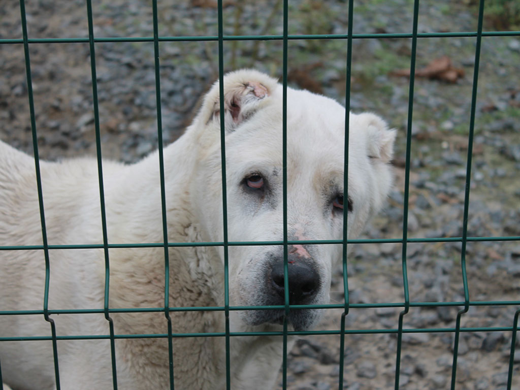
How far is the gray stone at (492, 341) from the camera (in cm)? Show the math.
Opposite edges: (482, 341), (503, 341)
Physical span: about 15.1 cm
Apparent span = 503 - 482 = 21 px
Focal length: about 630 px
Depth = focal length * physical span / apparent span = 630 * 15.1 / 21 = 453.0 cm
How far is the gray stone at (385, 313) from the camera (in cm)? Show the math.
Opposite edges: (374, 312), (396, 312)
Physical span: about 16.3 cm
Apparent span = 396 - 374 = 22 px
Depth = focal length * physical span / apparent span = 630 * 16.3 / 22 = 466.8 cm
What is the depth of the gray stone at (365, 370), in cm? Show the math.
Opposite edges: (356, 369), (376, 369)
Physical span: about 13.4 cm
Apparent span = 376 - 356 = 20 px
Depth = focal length * physical span / apparent span = 630 * 13.4 / 20 = 422.1 cm
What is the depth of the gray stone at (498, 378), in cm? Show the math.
Opposite edges: (491, 379), (507, 379)
Physical span: about 10.5 cm
Apparent span = 507 - 491 = 16 px
Depth = focal length * physical span / apparent span = 630 * 10.5 / 16 = 413.4 cm
